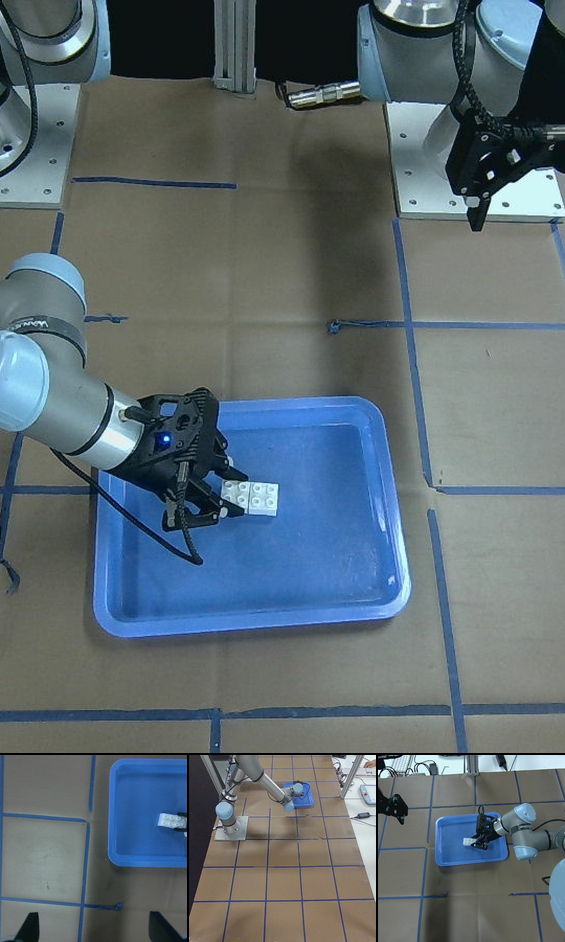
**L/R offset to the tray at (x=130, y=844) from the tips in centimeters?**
right: 12.0cm

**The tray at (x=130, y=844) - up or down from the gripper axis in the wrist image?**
up

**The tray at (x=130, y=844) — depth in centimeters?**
approximately 48.9cm

